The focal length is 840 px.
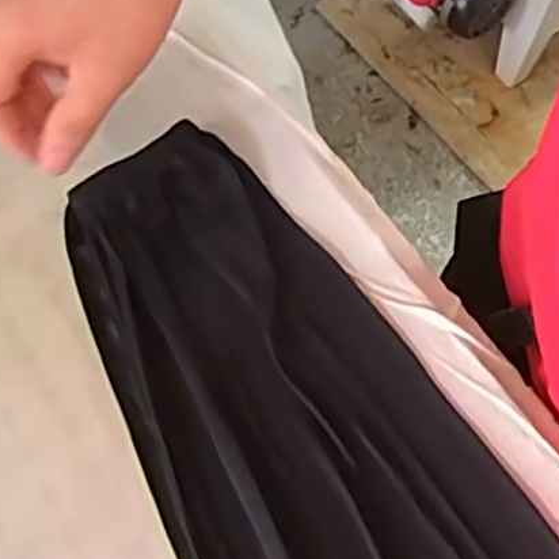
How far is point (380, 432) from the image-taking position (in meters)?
0.43

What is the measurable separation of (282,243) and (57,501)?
0.17m

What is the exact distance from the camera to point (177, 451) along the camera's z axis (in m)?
0.42

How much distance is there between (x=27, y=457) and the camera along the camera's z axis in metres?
0.42

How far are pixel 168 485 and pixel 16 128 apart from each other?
0.20 m

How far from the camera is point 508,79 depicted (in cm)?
165.3

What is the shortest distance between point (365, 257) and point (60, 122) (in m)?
0.18

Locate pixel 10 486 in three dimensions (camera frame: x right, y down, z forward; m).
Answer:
(-0.125, 0.095, 0.413)

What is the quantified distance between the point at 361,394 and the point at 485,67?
1.36 metres

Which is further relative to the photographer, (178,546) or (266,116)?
(266,116)

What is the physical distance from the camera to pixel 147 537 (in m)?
0.40

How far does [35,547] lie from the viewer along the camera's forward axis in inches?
15.82

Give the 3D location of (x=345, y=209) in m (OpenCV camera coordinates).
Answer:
(0.039, -0.041, 0.488)

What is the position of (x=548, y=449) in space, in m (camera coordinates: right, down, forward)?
(0.134, 0.084, 0.420)

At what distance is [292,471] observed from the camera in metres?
0.43

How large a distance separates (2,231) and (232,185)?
0.428 ft

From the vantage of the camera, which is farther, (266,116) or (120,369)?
(266,116)

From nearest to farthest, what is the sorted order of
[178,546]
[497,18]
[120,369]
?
[178,546]
[120,369]
[497,18]

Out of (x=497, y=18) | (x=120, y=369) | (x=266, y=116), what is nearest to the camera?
(x=120, y=369)

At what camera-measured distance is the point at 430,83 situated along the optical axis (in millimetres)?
1620

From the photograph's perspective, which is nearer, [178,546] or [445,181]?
[178,546]

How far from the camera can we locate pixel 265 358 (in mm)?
438

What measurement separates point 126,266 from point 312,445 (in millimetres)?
133
